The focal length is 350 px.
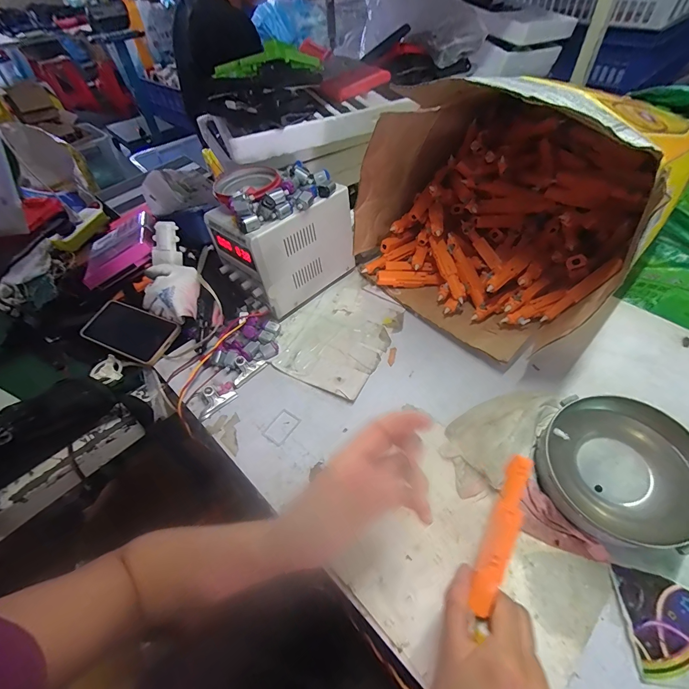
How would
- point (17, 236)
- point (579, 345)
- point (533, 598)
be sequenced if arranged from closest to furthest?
1. point (533, 598)
2. point (579, 345)
3. point (17, 236)

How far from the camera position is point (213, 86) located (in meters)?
0.612

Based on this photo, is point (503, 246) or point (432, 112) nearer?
point (432, 112)

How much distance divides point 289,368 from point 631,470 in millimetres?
420

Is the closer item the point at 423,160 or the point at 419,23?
the point at 423,160

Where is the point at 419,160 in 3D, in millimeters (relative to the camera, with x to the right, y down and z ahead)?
(120, -297, 566)

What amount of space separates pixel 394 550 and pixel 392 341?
27.8 centimetres

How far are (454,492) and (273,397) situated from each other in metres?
0.257

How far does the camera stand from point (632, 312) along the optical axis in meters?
0.545

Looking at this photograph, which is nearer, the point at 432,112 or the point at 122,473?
the point at 432,112

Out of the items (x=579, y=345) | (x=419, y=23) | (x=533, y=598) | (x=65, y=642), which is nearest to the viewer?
(x=65, y=642)

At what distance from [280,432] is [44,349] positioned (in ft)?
1.439

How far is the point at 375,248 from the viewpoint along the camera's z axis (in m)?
0.636

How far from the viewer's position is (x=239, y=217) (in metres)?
0.451

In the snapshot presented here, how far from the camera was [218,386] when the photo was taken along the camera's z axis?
48.6 cm

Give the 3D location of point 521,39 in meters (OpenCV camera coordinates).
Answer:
(0.467, -0.806, 0.927)

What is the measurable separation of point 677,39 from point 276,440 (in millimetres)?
1809

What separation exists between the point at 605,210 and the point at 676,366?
23.8 cm

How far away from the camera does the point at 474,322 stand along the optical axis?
529 mm

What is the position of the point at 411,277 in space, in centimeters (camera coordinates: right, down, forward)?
(11.2, -11.1, 58.6)

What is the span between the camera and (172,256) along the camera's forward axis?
558 millimetres

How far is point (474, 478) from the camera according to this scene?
0.401 metres

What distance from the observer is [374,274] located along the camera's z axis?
60.2cm
